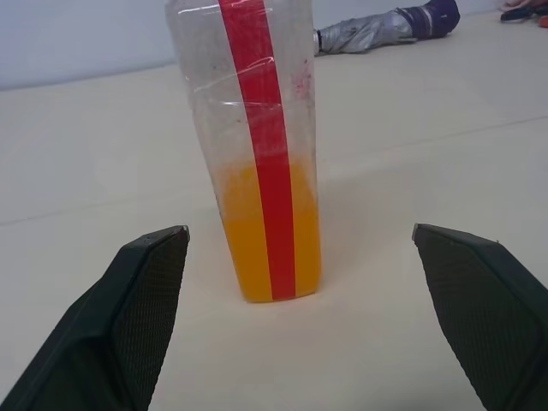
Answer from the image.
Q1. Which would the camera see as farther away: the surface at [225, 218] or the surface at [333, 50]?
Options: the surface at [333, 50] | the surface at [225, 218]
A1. the surface at [333, 50]

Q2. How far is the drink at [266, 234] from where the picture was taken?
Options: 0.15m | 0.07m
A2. 0.15m

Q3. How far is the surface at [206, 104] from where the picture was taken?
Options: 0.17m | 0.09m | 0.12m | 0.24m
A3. 0.12m

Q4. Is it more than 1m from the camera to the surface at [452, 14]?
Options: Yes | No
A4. No

